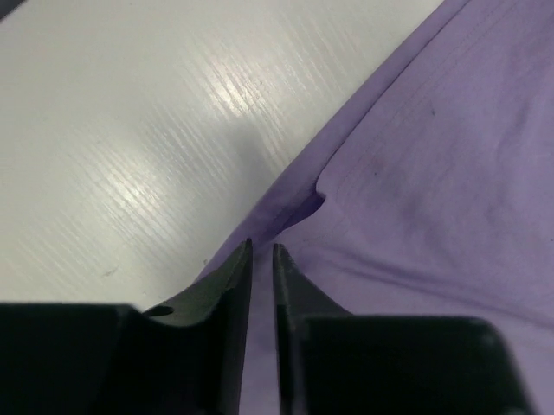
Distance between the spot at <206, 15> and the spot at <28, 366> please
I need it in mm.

175 mm

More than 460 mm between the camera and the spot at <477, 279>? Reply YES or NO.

NO

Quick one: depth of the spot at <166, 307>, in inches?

3.1 in

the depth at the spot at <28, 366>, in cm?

3.1 cm

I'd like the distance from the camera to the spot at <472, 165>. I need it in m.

0.195 m

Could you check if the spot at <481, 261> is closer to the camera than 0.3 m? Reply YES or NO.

YES

